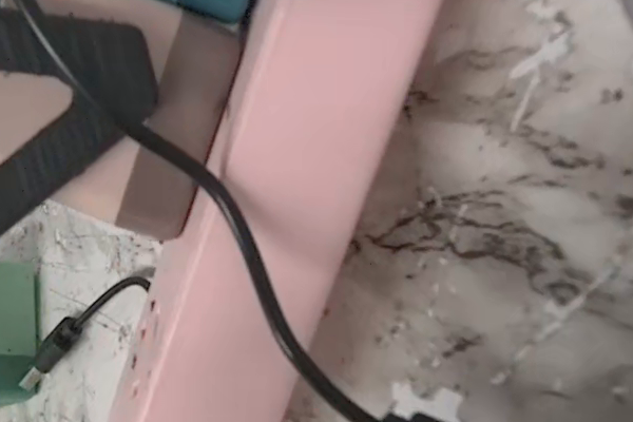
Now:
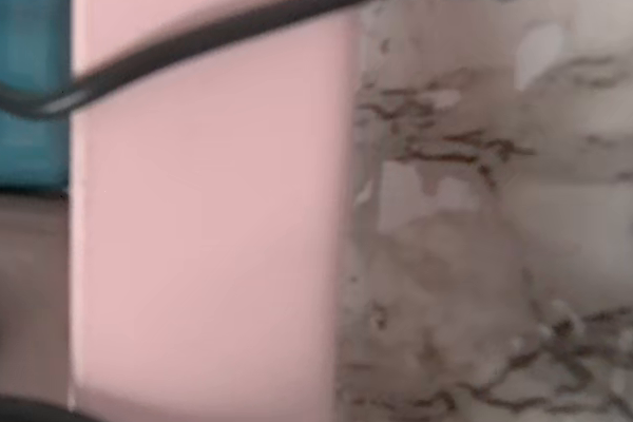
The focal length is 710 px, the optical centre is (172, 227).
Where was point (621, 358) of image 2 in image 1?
[457, 220]
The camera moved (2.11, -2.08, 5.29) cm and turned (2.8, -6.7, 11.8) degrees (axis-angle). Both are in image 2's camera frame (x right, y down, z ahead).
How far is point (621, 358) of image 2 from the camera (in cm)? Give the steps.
Same point in image 1: (457, 220)
Lens distortion: small, but non-square pixels can throw off triangulation
Depth ~ 7.7 cm
